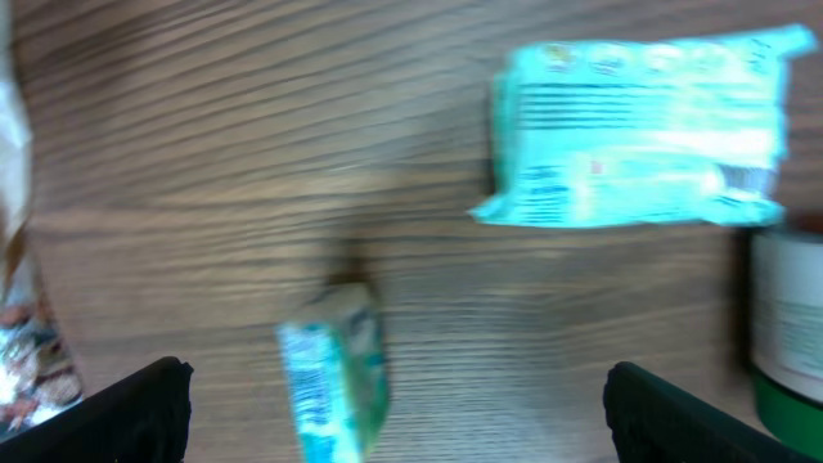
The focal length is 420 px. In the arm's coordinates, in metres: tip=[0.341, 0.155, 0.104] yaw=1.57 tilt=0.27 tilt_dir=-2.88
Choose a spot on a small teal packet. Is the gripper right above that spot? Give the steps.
Small teal packet: at (638, 126)
Spot straight below the gripper: (425, 263)
Error right in the picture ≈ 0.084 m
Error up in the picture ≈ 0.064 m
Picture right, in the arm's axes = (cos(yaw), sin(yaw)) = (cos(1.57), sin(1.57)) = (0.001, 1.000)
Picture up, in the arm's axes = (-sin(yaw), cos(yaw)) = (-1.000, 0.001)
Move = error right · picture right + error up · picture up = 0.084 · (0.001, 1.000) + 0.064 · (-1.000, 0.001) = (-0.064, 0.084) m
Goal = tip + move = (0.341, 0.155) + (-0.064, 0.084) = (0.277, 0.239) m
Length of the move = √((-0.064)² + 0.084²) = 0.106 m
Lined up (within 0.02 m)? 0.106 ≥ 0.02, so no
